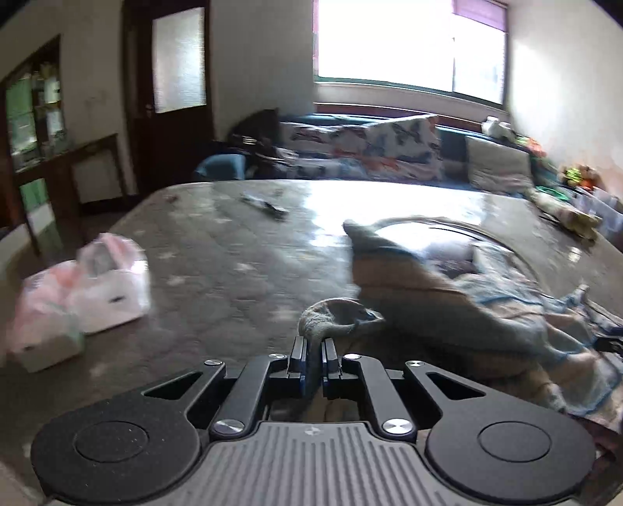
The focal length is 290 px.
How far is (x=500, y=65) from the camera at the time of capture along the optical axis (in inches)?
80.73

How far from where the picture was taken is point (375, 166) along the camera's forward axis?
1.80 m

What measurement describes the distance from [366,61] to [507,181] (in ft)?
5.80

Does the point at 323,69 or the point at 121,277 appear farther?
the point at 323,69

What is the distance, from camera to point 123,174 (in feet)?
7.09

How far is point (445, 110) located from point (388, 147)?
1219mm

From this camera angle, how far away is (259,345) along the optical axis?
25.1 centimetres

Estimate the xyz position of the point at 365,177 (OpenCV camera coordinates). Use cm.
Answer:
(32.1, -61.1, 174.9)

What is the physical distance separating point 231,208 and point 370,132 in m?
1.62

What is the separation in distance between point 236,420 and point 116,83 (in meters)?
2.90

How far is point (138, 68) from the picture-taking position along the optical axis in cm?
176.7

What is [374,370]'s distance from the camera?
0.304 ft

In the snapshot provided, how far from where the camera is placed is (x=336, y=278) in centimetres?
33.4

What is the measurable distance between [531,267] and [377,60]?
2.84 metres

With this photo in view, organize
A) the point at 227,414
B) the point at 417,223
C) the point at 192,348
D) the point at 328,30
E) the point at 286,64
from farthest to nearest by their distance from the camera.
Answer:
the point at 328,30
the point at 286,64
the point at 417,223
the point at 192,348
the point at 227,414

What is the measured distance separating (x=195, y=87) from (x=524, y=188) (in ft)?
9.41

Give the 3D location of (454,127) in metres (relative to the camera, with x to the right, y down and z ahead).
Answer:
(1.225, -1.278, 2.082)

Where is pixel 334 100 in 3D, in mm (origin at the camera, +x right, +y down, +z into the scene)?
(185, -1619, 2353)

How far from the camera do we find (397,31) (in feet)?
6.66

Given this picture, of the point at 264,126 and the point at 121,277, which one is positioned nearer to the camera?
the point at 121,277

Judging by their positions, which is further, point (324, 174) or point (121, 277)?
point (324, 174)

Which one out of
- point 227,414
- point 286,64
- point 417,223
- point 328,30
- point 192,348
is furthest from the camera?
point 328,30

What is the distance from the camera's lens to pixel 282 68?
1.73 meters
